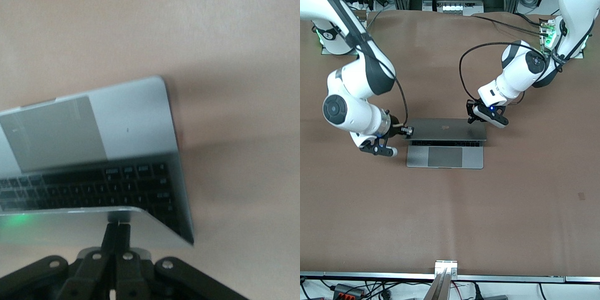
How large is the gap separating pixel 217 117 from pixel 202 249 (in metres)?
0.175

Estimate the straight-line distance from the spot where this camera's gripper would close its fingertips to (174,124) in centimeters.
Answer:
13.9

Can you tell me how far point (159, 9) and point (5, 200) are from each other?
339 mm

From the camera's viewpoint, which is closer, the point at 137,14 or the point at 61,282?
the point at 61,282

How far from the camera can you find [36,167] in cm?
31.8

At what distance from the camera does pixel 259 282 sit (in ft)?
1.034

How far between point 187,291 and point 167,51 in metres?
0.204

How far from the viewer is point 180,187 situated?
28.0cm

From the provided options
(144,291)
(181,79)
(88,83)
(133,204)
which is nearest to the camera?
(144,291)

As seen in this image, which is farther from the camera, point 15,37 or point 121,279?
point 15,37

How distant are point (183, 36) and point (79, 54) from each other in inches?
4.31

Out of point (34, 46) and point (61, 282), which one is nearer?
point (61, 282)

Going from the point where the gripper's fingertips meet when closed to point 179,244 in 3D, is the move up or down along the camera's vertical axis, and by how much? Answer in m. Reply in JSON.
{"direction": "down", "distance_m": 0.038}

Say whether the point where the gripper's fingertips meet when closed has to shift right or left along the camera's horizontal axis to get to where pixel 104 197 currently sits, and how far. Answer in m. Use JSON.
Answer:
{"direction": "left", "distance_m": 0.039}

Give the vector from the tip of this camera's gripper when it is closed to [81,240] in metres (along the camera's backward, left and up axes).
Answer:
(-0.058, 0.044, -0.024)

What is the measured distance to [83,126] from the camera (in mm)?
276

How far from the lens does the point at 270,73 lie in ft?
0.731

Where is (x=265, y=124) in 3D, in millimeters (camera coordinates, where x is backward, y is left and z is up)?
(-241, -112, 25)

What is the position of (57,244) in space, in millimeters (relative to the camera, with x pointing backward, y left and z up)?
(-244, 96, -98)

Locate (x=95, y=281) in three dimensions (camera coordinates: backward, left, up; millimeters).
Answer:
(-92, 21, -51)

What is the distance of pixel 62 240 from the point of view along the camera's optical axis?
0.229 metres

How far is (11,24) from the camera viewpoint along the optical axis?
0.256 metres

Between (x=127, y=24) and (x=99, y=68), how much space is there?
0.052 meters

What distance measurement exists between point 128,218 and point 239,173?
15.8 cm

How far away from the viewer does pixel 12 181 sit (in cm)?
33.9

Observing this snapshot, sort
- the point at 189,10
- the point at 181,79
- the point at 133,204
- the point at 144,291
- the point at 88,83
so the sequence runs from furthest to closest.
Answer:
the point at 133,204 → the point at 88,83 → the point at 181,79 → the point at 189,10 → the point at 144,291

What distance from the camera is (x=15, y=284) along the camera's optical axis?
9.2 centimetres
